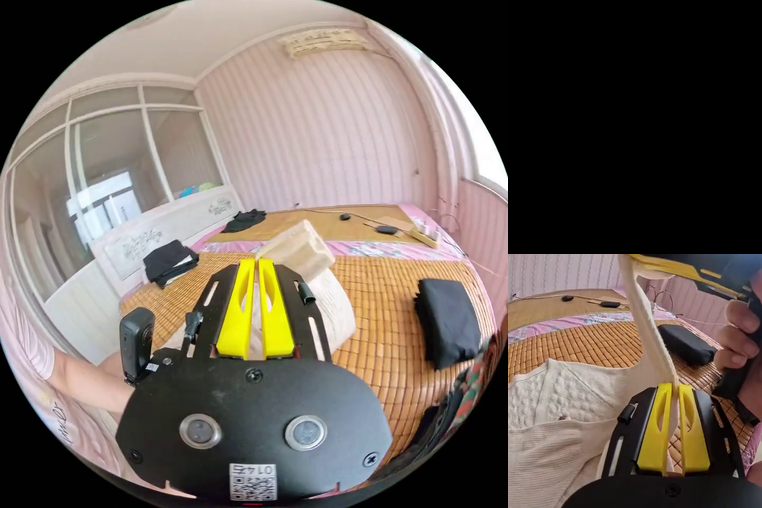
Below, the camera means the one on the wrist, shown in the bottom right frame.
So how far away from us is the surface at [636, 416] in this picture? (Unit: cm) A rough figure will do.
9cm.
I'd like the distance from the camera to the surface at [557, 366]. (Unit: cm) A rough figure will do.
41cm.
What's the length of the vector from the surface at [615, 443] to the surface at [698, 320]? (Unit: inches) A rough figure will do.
61in.
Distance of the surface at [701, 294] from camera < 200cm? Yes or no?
Yes.
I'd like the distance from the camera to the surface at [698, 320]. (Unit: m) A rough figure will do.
1.29m.
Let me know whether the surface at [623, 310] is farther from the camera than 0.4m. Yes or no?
Yes.
